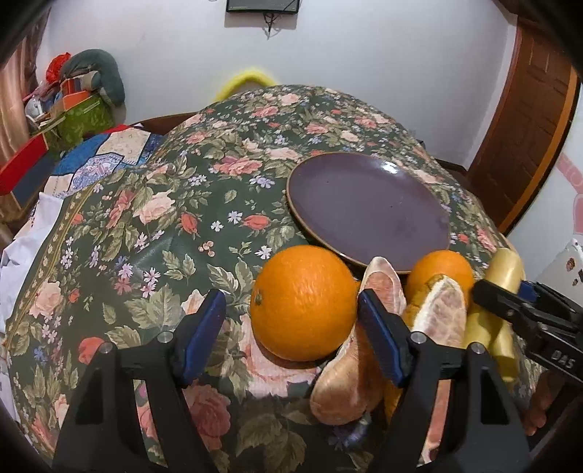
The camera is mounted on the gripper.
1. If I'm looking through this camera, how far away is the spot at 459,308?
10 cm
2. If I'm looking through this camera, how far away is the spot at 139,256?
15 cm
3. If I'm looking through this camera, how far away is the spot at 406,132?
52 cm
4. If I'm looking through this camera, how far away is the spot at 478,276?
19 cm
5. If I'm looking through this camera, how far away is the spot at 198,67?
98 cm
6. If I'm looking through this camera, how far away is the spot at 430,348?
6 cm
